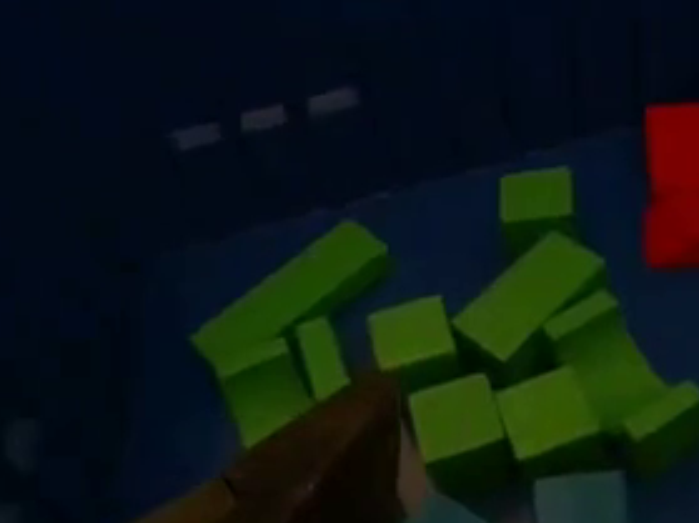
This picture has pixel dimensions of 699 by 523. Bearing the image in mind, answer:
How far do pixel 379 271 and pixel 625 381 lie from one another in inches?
5.13

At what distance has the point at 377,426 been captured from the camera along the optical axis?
9.2 cm

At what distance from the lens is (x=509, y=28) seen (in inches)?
14.10

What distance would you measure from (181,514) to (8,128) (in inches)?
11.59

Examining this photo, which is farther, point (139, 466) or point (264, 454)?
point (139, 466)

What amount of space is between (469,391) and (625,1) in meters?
0.194

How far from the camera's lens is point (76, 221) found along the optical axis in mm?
366

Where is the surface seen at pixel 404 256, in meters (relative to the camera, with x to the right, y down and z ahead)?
(0.027, -0.002, 0.387)

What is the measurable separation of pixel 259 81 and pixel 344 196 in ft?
0.250

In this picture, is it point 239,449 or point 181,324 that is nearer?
point 239,449

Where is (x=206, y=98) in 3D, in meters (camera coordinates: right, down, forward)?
(-0.063, -0.073, 0.380)

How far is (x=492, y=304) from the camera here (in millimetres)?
309

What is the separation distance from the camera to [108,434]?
0.345 m

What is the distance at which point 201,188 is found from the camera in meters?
0.414

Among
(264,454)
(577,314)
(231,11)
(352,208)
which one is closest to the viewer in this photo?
(264,454)

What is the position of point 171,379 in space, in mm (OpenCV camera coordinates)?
(-77, 52, 372)

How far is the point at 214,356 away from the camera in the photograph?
34.5 centimetres

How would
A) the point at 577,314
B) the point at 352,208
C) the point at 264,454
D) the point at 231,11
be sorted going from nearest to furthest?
the point at 264,454 < the point at 577,314 < the point at 231,11 < the point at 352,208

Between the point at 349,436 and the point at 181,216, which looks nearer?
the point at 349,436

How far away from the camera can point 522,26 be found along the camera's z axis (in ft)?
1.172

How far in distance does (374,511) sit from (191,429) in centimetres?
26.9

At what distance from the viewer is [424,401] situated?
290 millimetres

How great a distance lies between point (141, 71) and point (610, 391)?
9.48 inches
